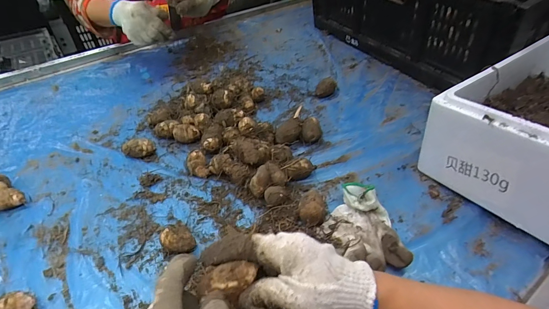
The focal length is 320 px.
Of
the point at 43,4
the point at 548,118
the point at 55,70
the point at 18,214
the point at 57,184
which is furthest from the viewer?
the point at 43,4

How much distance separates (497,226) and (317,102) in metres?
0.409

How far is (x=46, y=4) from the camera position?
172.8cm

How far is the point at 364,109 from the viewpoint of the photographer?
0.685 m

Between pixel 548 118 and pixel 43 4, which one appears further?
pixel 43 4

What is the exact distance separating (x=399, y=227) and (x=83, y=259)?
1.491ft

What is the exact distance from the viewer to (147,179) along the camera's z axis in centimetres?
54.1

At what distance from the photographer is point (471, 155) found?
1.452ft

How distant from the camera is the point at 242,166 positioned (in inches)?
20.57

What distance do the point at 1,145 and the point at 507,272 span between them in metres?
0.905

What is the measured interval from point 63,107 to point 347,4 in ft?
2.505

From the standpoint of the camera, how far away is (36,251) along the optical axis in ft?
1.492

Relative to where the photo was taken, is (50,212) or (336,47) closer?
(50,212)

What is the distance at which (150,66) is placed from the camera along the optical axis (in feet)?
2.869

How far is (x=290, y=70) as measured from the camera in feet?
2.733

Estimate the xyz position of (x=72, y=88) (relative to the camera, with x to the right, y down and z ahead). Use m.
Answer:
(-0.514, -0.168, 0.802)

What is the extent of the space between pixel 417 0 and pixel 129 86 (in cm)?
70.4

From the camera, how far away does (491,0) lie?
545 millimetres

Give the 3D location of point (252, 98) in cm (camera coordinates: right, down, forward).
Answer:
(-4.9, -12.5, 70.6)

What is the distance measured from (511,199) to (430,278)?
0.511 feet

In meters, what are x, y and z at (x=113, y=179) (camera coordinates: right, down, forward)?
(-0.288, 0.044, 0.564)

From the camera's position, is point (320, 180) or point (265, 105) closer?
point (320, 180)

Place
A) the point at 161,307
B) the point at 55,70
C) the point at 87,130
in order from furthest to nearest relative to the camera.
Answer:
the point at 55,70 > the point at 87,130 > the point at 161,307
